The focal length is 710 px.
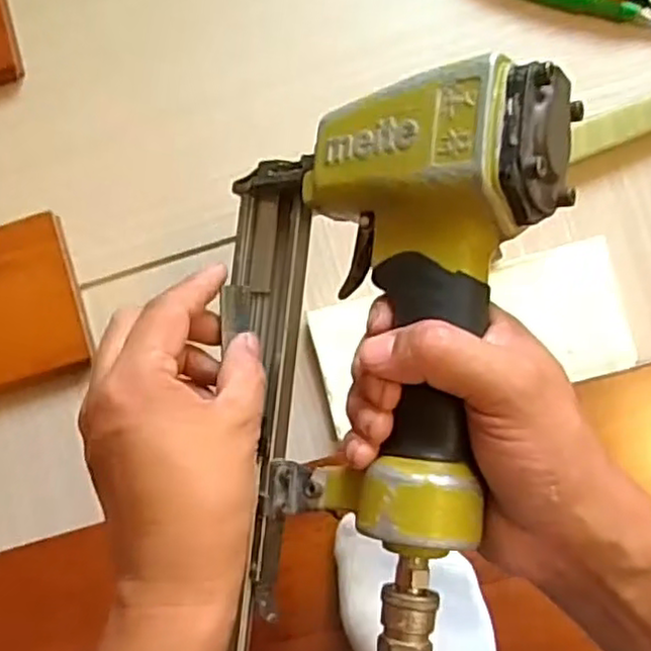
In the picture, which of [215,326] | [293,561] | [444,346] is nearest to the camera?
[444,346]

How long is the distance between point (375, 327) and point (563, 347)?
0.278 m

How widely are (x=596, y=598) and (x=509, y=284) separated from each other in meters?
0.301

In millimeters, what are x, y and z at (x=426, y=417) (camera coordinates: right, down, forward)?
(40, 38, 285)

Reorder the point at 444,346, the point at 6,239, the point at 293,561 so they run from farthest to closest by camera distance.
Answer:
the point at 6,239, the point at 293,561, the point at 444,346

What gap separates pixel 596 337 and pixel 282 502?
0.991ft

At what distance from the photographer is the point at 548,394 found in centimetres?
26.5

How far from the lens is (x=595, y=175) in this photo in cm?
54.9

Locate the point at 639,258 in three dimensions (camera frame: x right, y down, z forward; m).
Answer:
(0.237, -0.049, 0.550)

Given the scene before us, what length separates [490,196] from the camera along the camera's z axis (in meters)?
0.277

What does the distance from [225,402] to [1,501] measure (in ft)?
1.137

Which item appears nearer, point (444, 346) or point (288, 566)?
point (444, 346)

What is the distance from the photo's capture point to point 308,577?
51.0 cm

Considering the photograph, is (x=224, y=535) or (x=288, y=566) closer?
(x=224, y=535)

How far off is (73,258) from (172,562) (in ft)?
1.190

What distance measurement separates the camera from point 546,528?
0.268 meters

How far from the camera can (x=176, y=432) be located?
0.910ft

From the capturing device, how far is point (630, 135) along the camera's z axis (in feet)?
1.769

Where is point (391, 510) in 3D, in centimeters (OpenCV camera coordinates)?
(2.6, 7.3, 27.4)

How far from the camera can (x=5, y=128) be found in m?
0.593

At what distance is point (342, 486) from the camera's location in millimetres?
309
